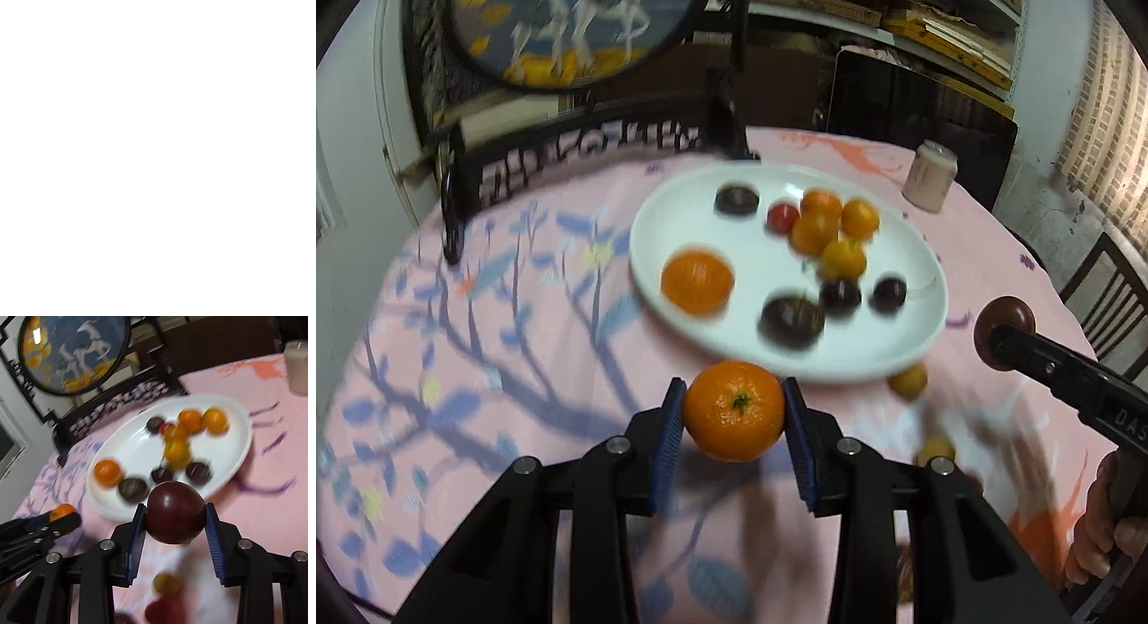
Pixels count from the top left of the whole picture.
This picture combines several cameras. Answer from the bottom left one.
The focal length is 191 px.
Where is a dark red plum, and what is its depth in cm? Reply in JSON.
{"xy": [176, 512], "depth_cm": 10.6}
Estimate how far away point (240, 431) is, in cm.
24.3
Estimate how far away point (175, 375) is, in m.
0.417
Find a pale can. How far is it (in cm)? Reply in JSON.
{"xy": [302, 371], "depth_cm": 24.4}
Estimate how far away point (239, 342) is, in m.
0.872
